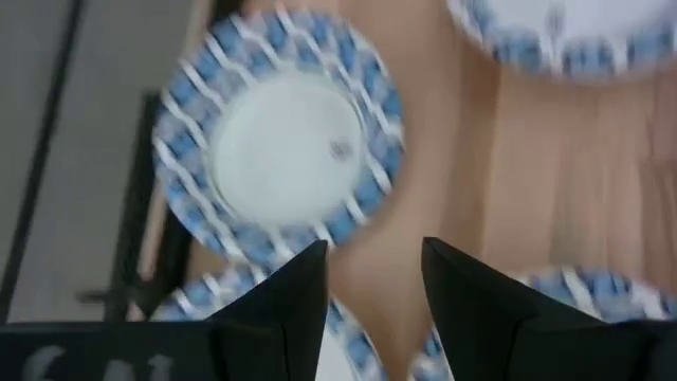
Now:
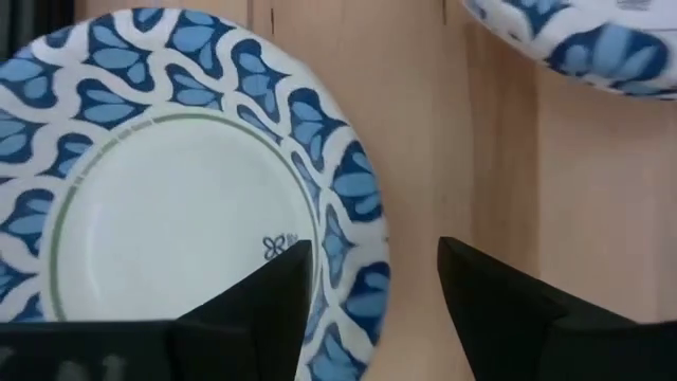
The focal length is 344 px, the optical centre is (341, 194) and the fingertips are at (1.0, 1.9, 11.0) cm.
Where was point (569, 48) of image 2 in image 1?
[499, 49]
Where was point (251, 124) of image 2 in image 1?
[337, 84]
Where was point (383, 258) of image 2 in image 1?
[400, 143]
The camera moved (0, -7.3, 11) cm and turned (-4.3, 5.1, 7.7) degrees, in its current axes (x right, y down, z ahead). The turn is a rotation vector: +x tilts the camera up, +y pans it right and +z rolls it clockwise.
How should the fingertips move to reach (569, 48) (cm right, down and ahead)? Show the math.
Match in image 1: (499, 49)
Lens distortion: small
Without the rotation = (499, 49) rotated by (4.3, -5.1, -7.7) degrees = (446, 5)
Disparity in x = 446 - 569 = -123 px
Pixels from centre = 446 - 341 = 105 px
Depth = (focal length * move right - pixels from centre * move ahead) / disparity = (344 * 0 - 105 * 11) / (-123) = (0 - 1155) / (-123) = -1155 / (-123) = 9.4 cm
Right of the camera = (x - centre x) * depth / focal length = (569 - 341) * 9.4 / 344 = 6.2 cm
Down from the camera = (y - centre y) * depth / focal length = (48 - 194) * 9.4 / 344 = -4.0 cm
Offset = (right, down, depth) - fingertips = (6.2, -4.0, 9.4) - (1.0, 1.9, 11.0) = (5.2, -5.9, -1.6) cm
Is that point where the fingertips would close? no
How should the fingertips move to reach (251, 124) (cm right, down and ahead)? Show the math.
Match in image 1: (337, 84)
Lens distortion: small
Without the rotation = (337, 84) rotated by (4.3, -5.1, -7.7) degrees = (289, 58)
Disparity in y = 58 - 124 = -66 px
Pixels from centre = 58 - 194 = -136 px
Depth = (focal length * move down - pixels from centre * move ahead) / disparity = (344 * (-7.3) - (-136) * 11) / (-66) = (-2511.2 - (-1496)) / (-66) = -1015.2 / (-66) = 15.4 cm
Right of the camera = (x - centre x) * depth / focal length = (251 - 341) * 15.4 / 344 = -4.0 cm
Down from the camera = (y - centre y) * depth / focal length = (124 - 194) * 15.4 / 344 = -3.1 cm
Offset = (right, down, depth) - fingertips = (-4.0, -3.1, 15.4) - (1.0, 1.9, 11.0) = (-5.0, -5.0, 4.4) cm
Is that point where the fingertips would close? no
